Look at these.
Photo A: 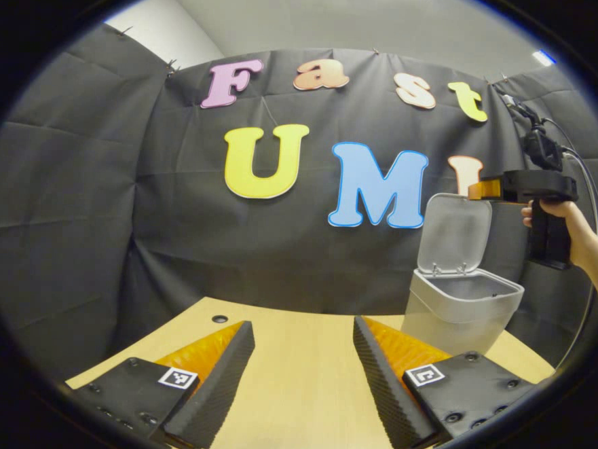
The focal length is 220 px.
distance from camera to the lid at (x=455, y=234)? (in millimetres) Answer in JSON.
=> {"value_mm": 434}
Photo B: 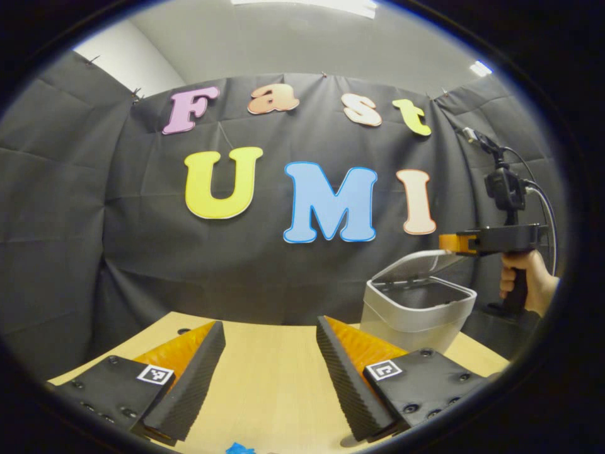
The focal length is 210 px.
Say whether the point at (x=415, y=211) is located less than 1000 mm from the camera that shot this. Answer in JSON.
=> {"value": true}
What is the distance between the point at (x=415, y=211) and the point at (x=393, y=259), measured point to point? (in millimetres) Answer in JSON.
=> {"value_mm": 239}
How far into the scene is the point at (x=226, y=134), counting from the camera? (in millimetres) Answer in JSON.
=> {"value_mm": 714}
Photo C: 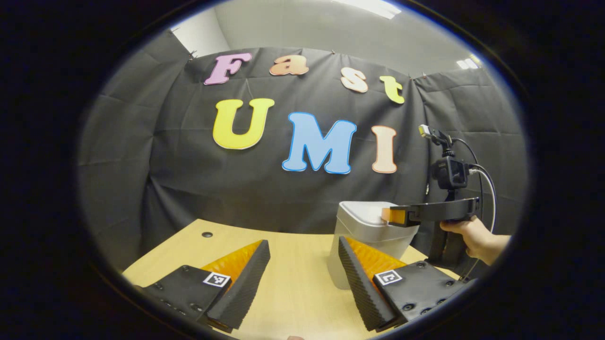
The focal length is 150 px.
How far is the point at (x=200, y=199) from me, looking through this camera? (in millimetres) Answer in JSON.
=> {"value_mm": 690}
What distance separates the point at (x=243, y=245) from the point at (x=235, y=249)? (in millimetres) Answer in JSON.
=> {"value_mm": 42}
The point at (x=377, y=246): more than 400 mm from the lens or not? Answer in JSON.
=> {"value": false}
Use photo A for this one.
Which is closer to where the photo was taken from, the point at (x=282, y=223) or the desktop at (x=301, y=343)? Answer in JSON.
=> {"value": "desktop at (x=301, y=343)"}
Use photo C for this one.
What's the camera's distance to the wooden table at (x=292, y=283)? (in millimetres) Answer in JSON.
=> {"value_mm": 371}
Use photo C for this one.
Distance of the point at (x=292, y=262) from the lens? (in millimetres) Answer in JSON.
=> {"value_mm": 492}
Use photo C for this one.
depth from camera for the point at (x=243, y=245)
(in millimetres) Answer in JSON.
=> {"value_mm": 554}
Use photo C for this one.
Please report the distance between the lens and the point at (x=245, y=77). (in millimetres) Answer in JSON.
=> {"value_mm": 670}
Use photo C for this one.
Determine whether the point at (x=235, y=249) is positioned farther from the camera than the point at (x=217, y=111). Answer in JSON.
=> {"value": false}
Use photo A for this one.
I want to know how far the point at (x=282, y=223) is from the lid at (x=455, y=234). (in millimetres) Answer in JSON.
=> {"value_mm": 550}
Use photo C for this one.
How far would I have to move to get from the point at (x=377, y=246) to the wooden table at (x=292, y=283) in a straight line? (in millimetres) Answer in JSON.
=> {"value_mm": 303}
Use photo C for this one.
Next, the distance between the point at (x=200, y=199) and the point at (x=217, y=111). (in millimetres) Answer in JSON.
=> {"value_mm": 559}
